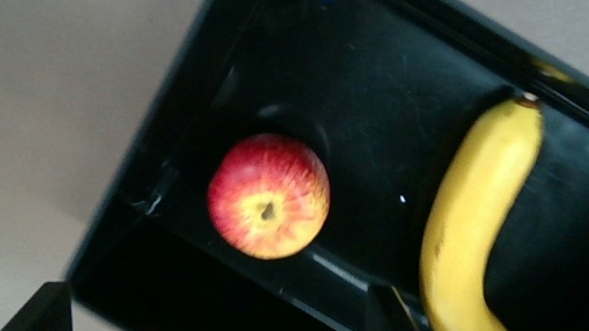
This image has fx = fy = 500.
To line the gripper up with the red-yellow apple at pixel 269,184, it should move two centimetres to the right and two centimetres up.
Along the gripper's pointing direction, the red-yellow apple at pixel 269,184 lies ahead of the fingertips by twelve centimetres.
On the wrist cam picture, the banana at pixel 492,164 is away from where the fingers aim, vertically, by three centimetres up.
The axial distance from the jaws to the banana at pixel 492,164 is twelve centimetres.
